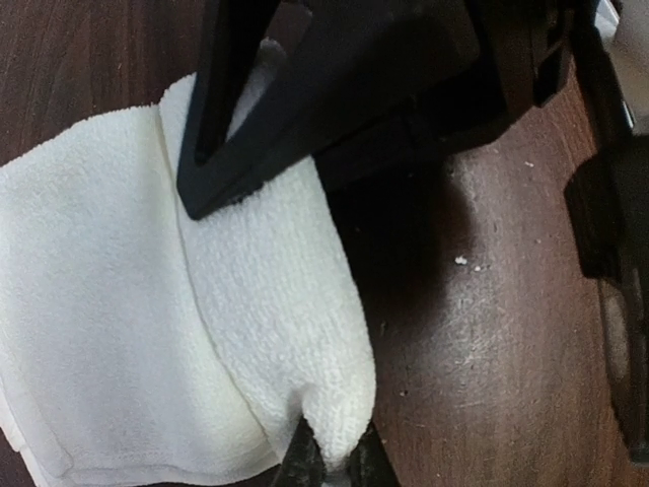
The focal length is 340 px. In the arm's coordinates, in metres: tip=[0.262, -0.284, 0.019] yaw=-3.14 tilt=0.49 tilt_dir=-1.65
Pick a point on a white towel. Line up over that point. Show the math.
White towel: at (169, 342)
Going straight down, the gripper lands at: (336, 430)
Offset right in the picture: about -0.053 m
Offset up in the picture: about 0.025 m
Picture right, in the arm's axes = (cos(yaw), sin(yaw)) = (cos(-3.14), sin(-3.14)) = (-1.000, -0.002)
Picture up, in the arm's axes = (-sin(yaw), cos(yaw)) = (0.002, -1.000)
Move = offset right * picture right + offset up * picture up = -0.053 * (-1.000, -0.002) + 0.025 * (0.002, -1.000) = (0.053, -0.025) m
Target = tip + move = (0.262, -0.284) + (0.053, -0.025) = (0.315, -0.309) m
Distance to move = sqrt(0.053^2 + (-0.025)^2) = 0.059 m
Lined up before the move (within 0.02 m)? 0.059 >= 0.02, so no
